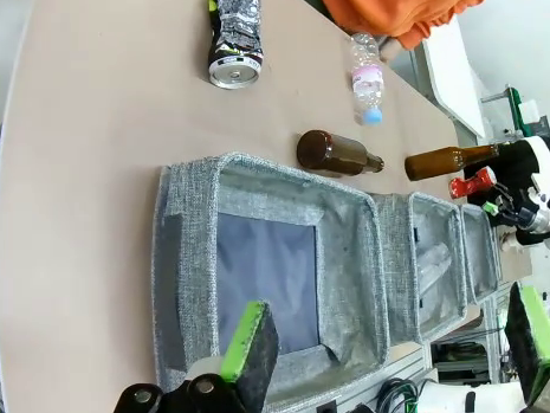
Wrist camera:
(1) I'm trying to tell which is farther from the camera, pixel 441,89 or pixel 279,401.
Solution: It would be pixel 441,89.
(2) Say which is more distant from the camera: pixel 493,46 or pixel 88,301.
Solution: That's pixel 493,46.
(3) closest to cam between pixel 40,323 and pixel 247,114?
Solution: The closer one is pixel 40,323.
